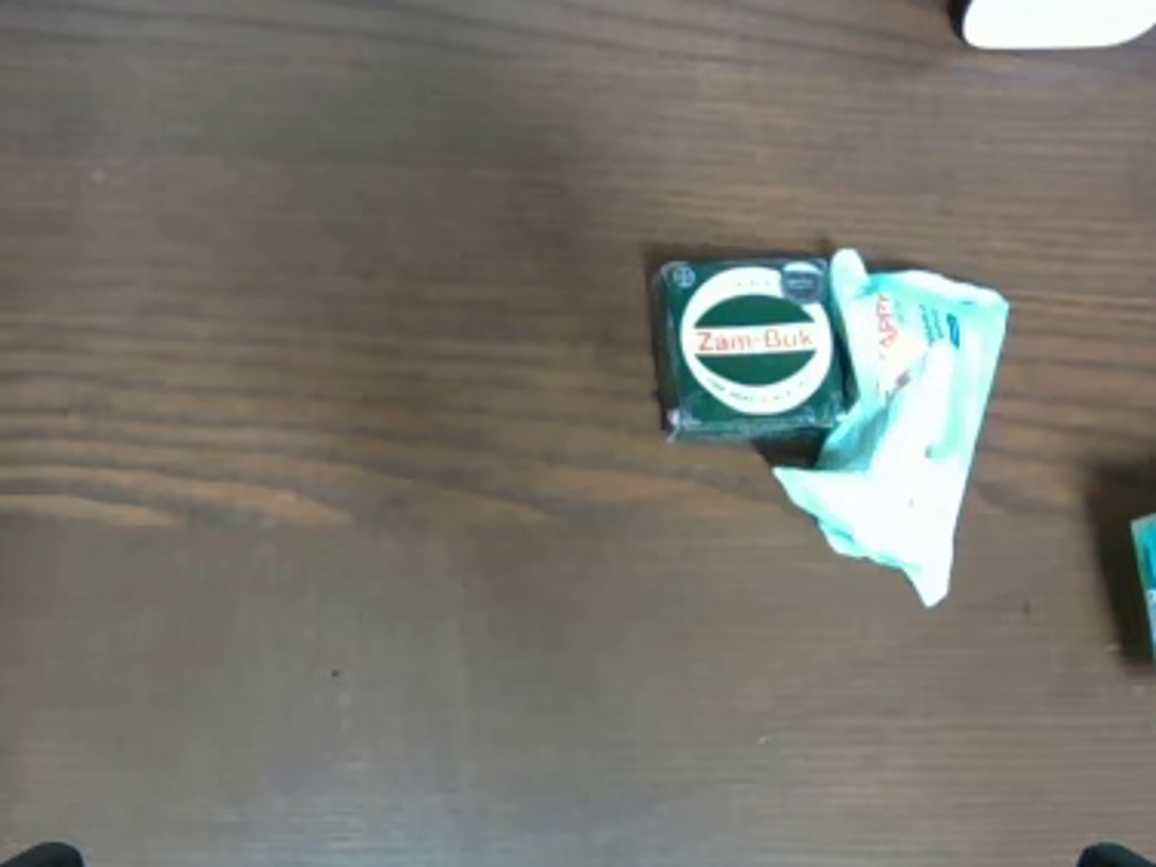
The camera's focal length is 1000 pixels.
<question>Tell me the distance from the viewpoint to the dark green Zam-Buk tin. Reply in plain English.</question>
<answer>Roughly 0.361m.</answer>
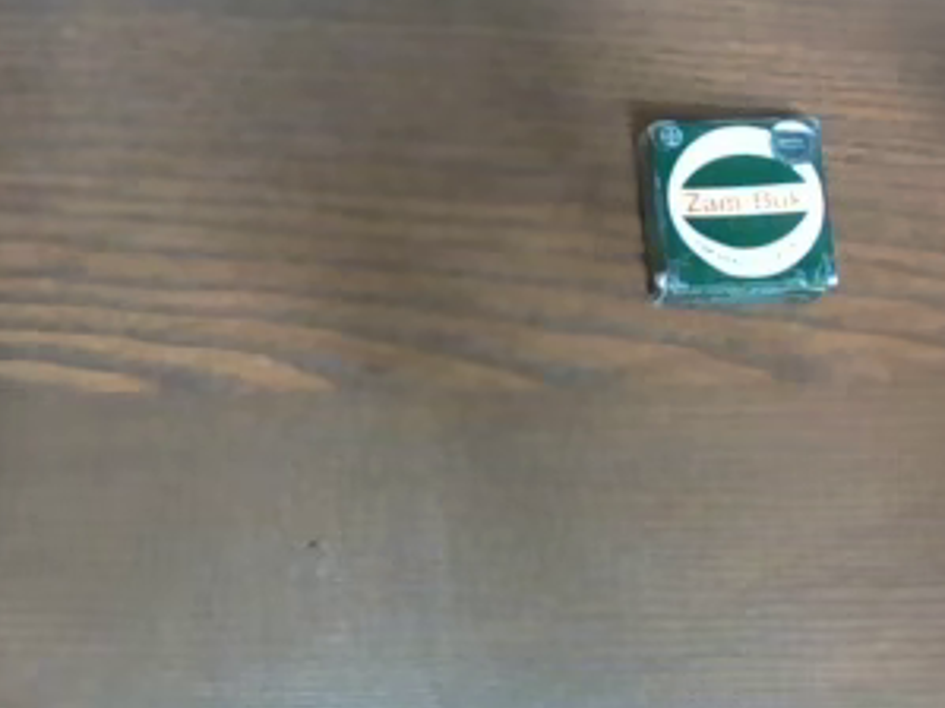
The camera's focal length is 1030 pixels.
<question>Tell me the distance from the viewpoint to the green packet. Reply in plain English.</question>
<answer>Roughly 0.361m.</answer>
